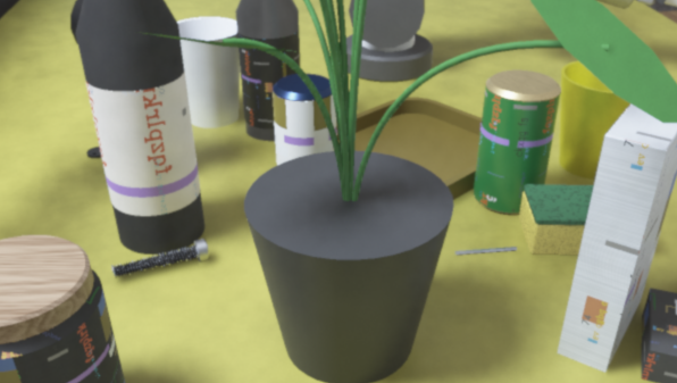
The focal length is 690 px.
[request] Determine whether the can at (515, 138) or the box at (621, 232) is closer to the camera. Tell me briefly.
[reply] Should be the box.
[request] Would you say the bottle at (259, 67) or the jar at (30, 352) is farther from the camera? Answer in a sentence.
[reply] The bottle is further away.
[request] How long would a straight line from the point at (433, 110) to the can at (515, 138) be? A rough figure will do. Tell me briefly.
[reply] Around 234 millimeters, point to point.
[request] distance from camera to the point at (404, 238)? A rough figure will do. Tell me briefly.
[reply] Looks like 408 millimeters.
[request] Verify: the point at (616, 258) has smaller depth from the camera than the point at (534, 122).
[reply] Yes.
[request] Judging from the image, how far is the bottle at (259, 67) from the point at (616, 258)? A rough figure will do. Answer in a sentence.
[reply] I'd say 443 millimeters.
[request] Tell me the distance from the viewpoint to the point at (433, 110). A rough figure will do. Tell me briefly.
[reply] Around 834 millimeters.
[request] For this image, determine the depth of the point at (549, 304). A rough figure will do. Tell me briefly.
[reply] Approximately 541 millimeters.
